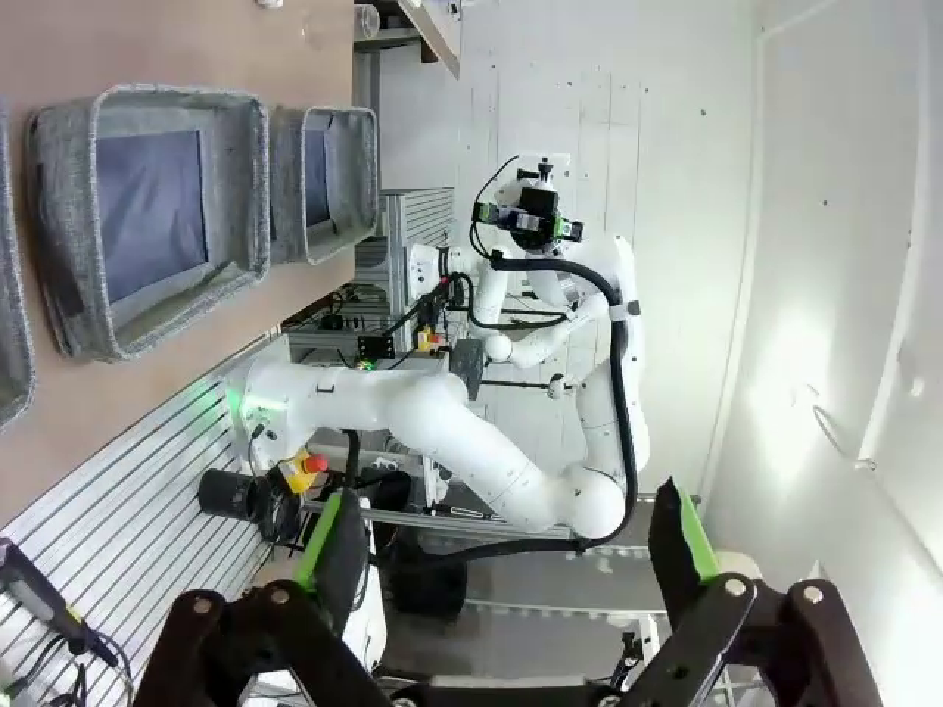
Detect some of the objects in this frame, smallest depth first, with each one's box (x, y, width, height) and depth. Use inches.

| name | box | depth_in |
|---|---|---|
| gray fabric basket | [28, 85, 242, 276] | 13.1 |
| gray fabric basket | [271, 106, 108, 159] | 34.0 |
| red emergency stop button | [302, 454, 27, 20] | 41.2 |

